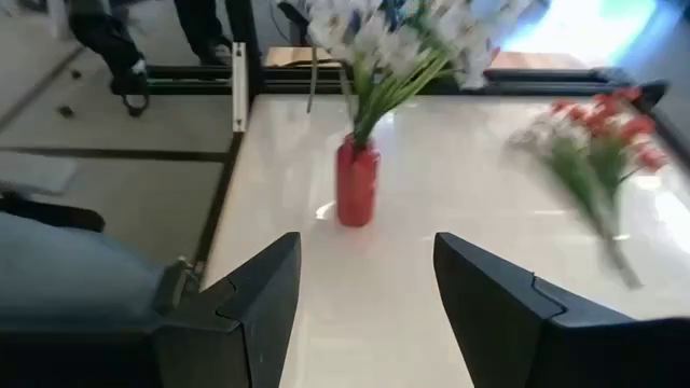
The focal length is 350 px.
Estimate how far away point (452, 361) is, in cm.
37.0
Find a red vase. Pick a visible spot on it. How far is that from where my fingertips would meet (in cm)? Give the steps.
Where the fingertips would meet: at (376, 249), depth ≈ 10.9 cm
Red vase: at (356, 162), depth ≈ 39.8 cm
Ahead = object depth - fingertip depth = 39.8 - 10.9 = 28.9 cm
Right of the fingertips ≈ 0.5 cm
Down from the fingertips ≈ -5.0 cm
Straight-line distance = sqrt(ahead^2 + right^2 + down^2) = sqrt(28.9^2 + 0.5^2 + (-5.0)^2) = 29.3 cm
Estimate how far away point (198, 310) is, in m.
0.06
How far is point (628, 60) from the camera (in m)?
2.28
